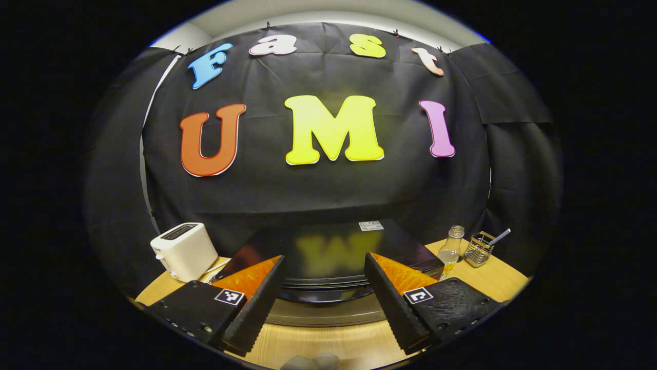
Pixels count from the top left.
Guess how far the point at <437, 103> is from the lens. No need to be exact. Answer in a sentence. Looking through the camera, the point at <437, 103> is about 19 in away.
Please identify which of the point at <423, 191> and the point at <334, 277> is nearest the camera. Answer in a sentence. For the point at <423, 191> versus the point at <334, 277>, closer to the camera is the point at <334, 277>.
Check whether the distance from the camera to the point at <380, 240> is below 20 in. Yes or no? Yes
